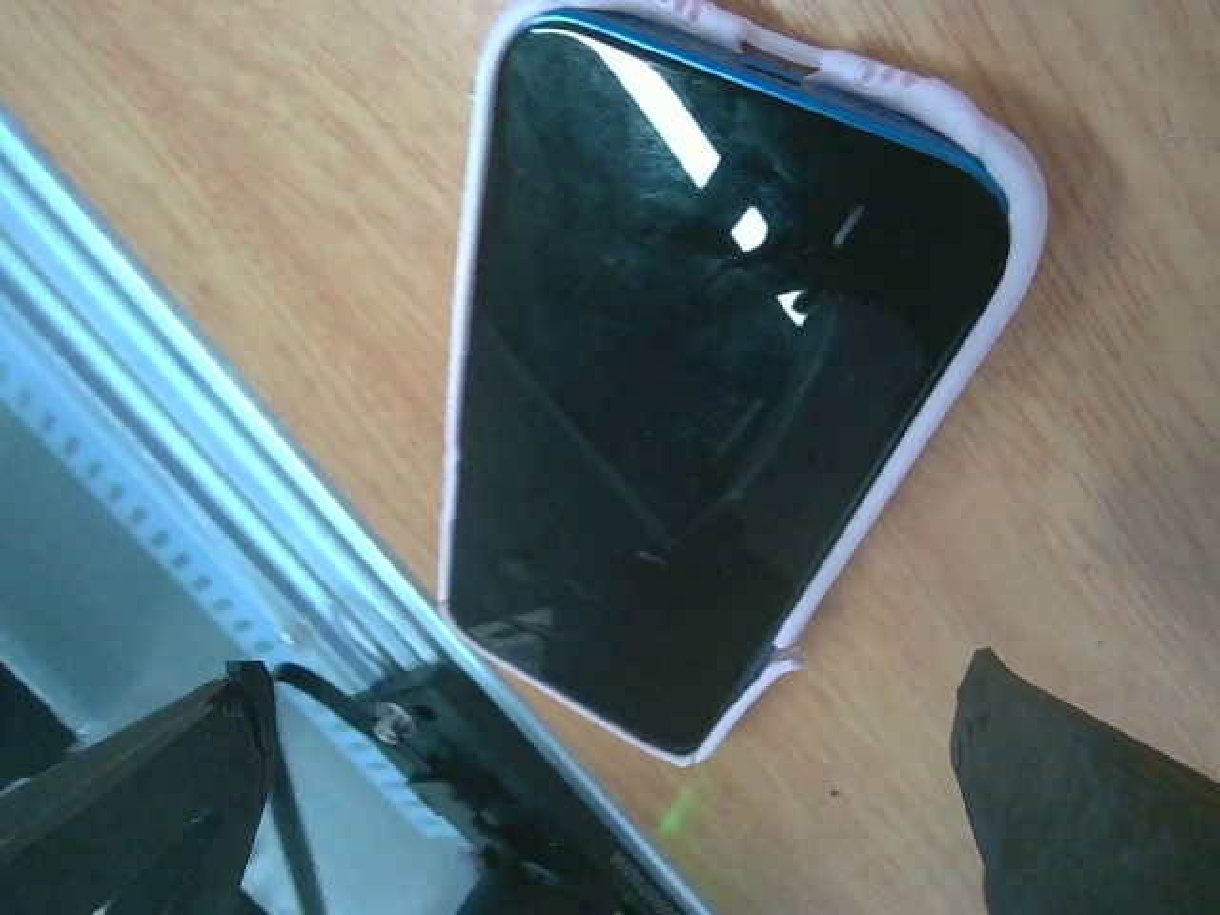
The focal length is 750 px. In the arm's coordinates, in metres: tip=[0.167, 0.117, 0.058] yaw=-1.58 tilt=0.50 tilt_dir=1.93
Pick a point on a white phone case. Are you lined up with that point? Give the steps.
White phone case: at (925, 100)
Where the gripper would land: (722, 526)
Gap right in the picture ~ 0.016 m
Gap up in the picture ~ 0.066 m
Picture right, in the arm's axes = (cos(yaw), sin(yaw)) = (cos(-1.58), sin(-1.58)) = (-0.009, -1.000)
Picture up, in the arm's axes = (-sin(yaw), cos(yaw)) = (1.000, -0.009)
Move = gap right * picture right + gap up * picture up = 0.016 * (-0.009, -1.000) + 0.066 * (1.000, -0.009) = (0.066, -0.017) m
Target = tip + move = (0.167, 0.117) + (0.066, -0.017) = (0.233, 0.100) m
Distance to move = sqrt(0.066**2 + (-0.017)**2) = 0.068 m
Lined up (within 0.02 m)? 0.068 >= 0.02, so no
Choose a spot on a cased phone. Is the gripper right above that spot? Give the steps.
Cased phone: at (752, 246)
Where the gripper would land: (722, 526)
Gap right in the picture ~ 0.001 m
Gap up in the picture ~ 0.048 m
Picture right, in the arm's axes = (cos(yaw), sin(yaw)) = (cos(-1.58), sin(-1.58)) = (-0.009, -1.000)
Picture up, in the arm's axes = (-sin(yaw), cos(yaw)) = (1.000, -0.009)
Move = gap right * picture right + gap up * picture up = 0.001 * (-0.009, -1.000) + 0.048 * (1.000, -0.009) = (0.048, -0.001) m
Target = tip + move = (0.167, 0.117) + (0.048, -0.001) = (0.215, 0.116) m
Distance to move = sqrt(0.048**2 + (-0.001)**2) = 0.048 m
Lined up (within 0.02 m)? 0.048 >= 0.02, so no
